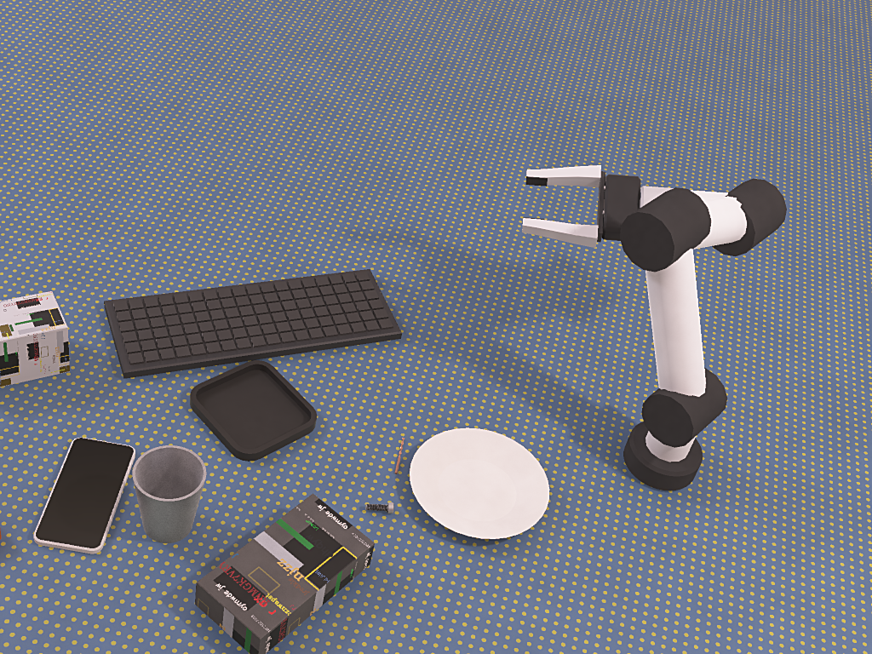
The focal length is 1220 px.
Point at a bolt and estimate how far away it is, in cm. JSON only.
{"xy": [381, 507], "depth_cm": 137.6}
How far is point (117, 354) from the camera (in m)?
1.482
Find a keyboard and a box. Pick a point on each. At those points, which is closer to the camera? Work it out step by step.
Keyboard: pixel (248, 322), depth ≈ 154.7 cm
Box: pixel (283, 575), depth ≈ 124.9 cm
Depths: 124.9 < 154.7
Answer: box
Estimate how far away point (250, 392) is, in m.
1.478
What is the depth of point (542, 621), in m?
1.310
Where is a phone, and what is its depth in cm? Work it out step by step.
Position in the image: (85, 496)
Edges: (54, 484), (116, 506)
Size in the image = √((116 - 54)² + (506 - 484)²) = 66 px
Physical size ≈ 7.4 cm
Distance = focal length × physical size / size in the image = 1220 × 7.4 / 66 = 136.8 cm
